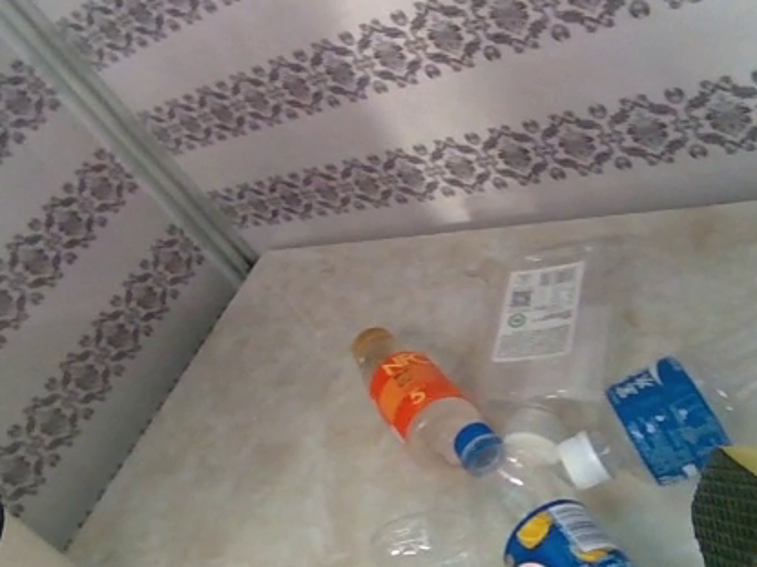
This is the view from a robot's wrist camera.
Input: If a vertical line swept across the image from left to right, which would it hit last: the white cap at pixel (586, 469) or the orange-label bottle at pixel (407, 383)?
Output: the white cap
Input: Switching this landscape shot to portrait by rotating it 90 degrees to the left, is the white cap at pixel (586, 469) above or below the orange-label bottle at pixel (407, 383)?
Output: above
